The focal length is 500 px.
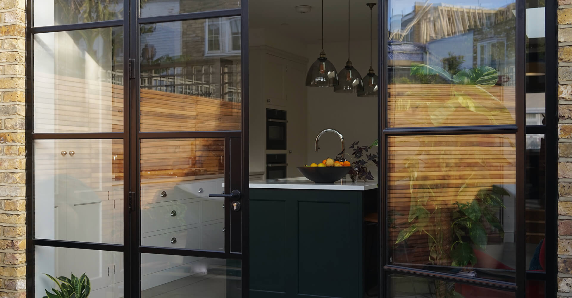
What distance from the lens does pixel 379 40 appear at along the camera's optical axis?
2393mm

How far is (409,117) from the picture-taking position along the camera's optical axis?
2352 millimetres

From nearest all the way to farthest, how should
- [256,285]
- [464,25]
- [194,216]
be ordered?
1. [464,25]
2. [194,216]
3. [256,285]

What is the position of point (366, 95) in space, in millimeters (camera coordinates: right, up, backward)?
(879, 589, -5438)

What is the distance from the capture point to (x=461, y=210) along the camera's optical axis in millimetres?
2275

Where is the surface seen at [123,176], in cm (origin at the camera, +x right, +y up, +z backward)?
(-94, -16, -286)

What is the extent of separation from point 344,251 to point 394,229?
4.63 ft

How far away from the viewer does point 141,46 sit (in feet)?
9.24

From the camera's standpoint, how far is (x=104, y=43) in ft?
9.58

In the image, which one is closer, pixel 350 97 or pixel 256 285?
pixel 256 285

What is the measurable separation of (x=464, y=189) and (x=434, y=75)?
1.77 feet

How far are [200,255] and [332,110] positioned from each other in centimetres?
523

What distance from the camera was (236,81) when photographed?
8.56ft

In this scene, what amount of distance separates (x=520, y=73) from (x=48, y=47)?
2644 millimetres

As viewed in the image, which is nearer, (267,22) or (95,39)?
(95,39)

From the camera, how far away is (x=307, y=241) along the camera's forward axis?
3848mm

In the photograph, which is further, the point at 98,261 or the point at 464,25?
the point at 98,261

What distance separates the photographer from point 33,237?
3.08m

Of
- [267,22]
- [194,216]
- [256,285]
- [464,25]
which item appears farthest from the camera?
[267,22]

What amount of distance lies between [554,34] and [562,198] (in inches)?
32.8

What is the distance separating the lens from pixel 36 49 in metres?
3.06

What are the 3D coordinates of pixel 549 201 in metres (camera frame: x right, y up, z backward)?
(1.27, -0.25, -2.40)

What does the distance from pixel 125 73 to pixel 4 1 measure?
0.95 metres
